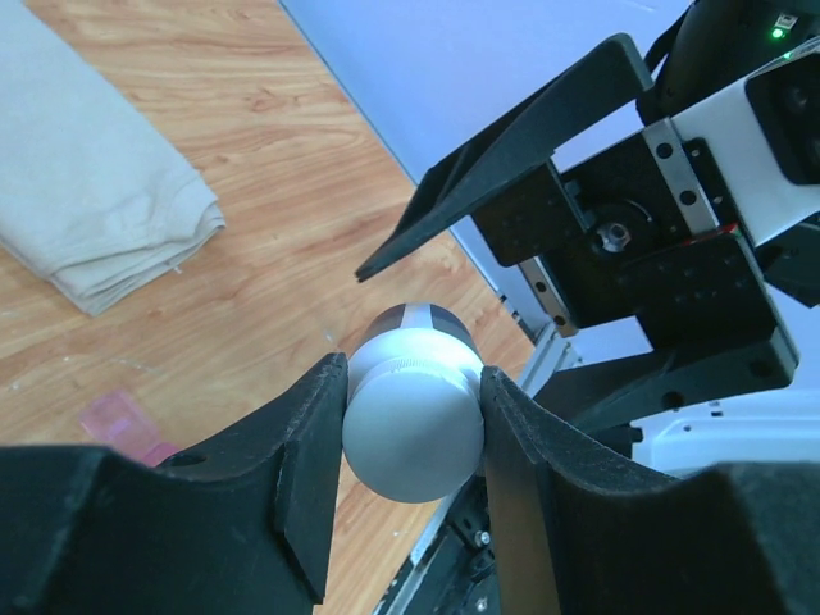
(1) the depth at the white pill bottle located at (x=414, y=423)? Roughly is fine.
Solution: 5 in
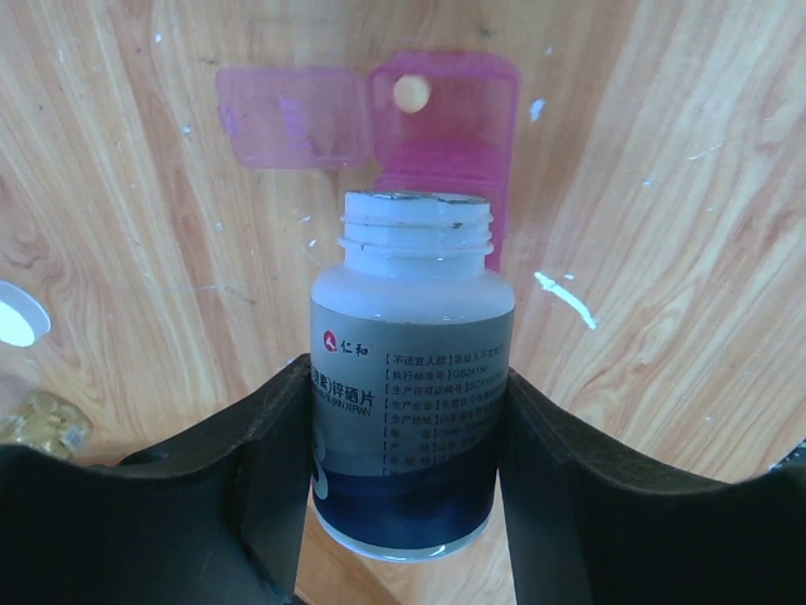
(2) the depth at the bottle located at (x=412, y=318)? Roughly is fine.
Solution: 4 in
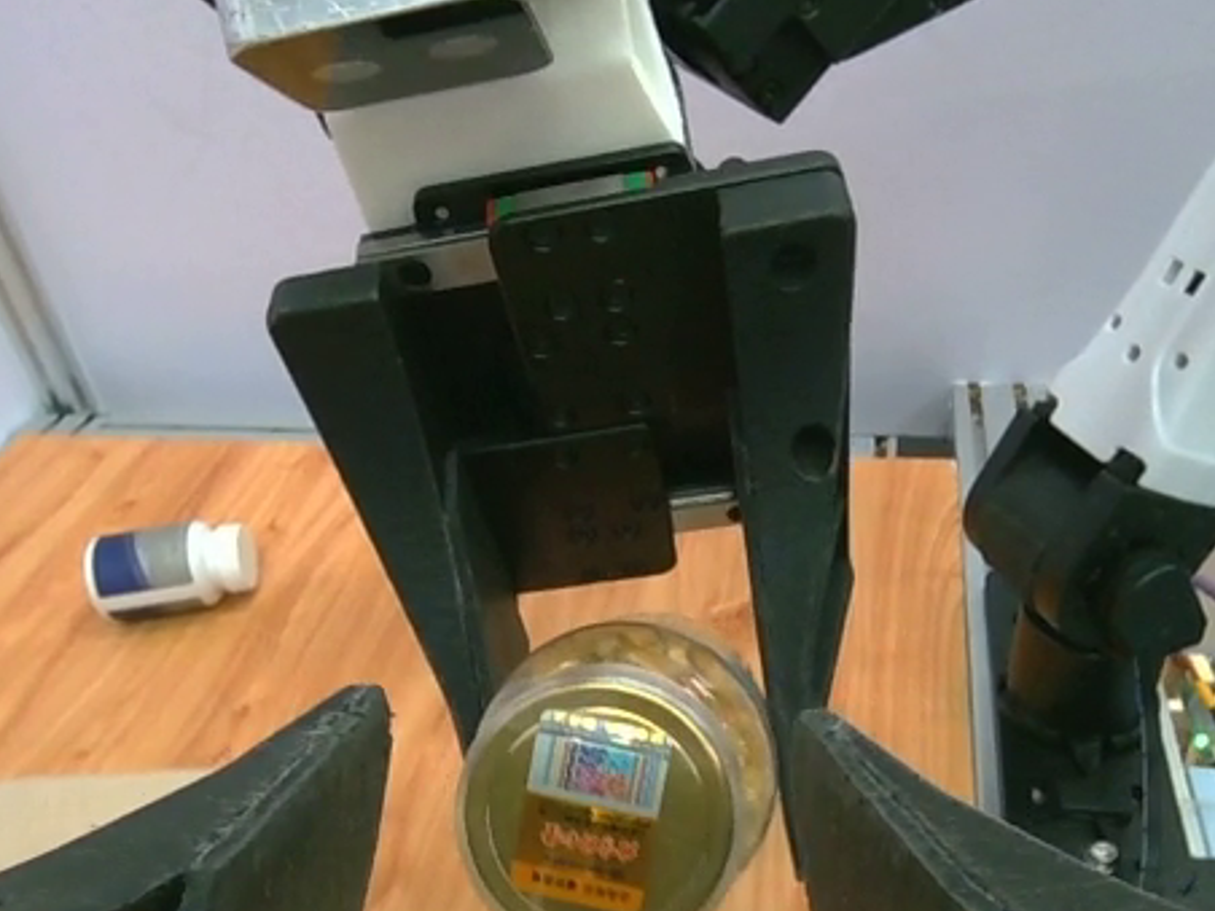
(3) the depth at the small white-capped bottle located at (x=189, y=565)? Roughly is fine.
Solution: 24 in
